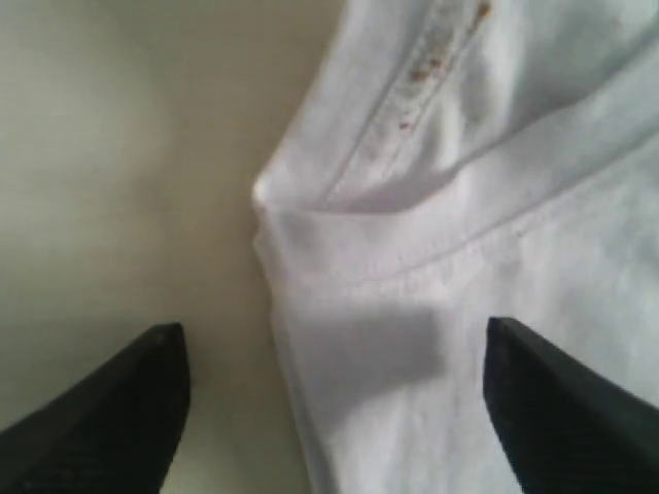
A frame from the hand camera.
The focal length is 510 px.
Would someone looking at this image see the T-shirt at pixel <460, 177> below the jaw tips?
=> no
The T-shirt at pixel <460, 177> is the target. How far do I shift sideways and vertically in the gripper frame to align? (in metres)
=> 0.034 metres right, then 0.036 metres up
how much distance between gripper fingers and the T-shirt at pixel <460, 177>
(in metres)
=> 0.057 metres
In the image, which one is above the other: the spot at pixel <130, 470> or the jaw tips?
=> the jaw tips
